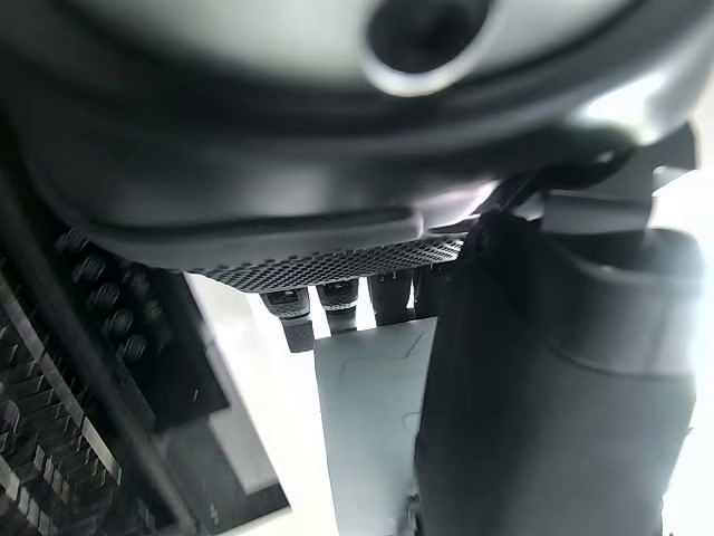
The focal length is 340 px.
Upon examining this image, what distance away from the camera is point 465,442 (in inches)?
2.89

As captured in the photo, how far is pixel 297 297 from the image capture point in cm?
13.9

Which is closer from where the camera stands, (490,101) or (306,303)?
(490,101)

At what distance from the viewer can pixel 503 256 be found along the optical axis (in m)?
0.064

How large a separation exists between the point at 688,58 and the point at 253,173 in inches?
2.74

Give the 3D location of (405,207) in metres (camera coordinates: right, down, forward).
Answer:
(0.006, -0.014, 0.066)

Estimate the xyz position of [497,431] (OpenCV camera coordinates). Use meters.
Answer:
(0.025, 0.030, 0.068)

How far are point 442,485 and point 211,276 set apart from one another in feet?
0.258

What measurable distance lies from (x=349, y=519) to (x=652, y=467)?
0.358 ft

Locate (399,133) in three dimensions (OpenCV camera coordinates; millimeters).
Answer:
(4, -23, 54)

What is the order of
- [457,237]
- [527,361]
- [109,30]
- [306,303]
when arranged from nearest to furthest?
[109,30]
[527,361]
[457,237]
[306,303]

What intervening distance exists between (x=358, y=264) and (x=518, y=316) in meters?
0.054

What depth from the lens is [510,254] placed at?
63 millimetres

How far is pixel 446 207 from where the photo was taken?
67 mm

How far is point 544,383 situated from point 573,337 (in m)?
0.010

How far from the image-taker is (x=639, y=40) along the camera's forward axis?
47 millimetres

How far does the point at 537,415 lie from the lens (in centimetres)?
6.3

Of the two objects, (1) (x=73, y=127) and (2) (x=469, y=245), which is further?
(2) (x=469, y=245)

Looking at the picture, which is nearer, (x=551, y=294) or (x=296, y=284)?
(x=551, y=294)

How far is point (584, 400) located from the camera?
60 mm

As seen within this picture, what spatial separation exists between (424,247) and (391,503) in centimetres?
9.6

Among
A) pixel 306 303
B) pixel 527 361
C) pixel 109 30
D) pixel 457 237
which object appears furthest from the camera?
pixel 306 303

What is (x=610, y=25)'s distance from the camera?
4.6 centimetres
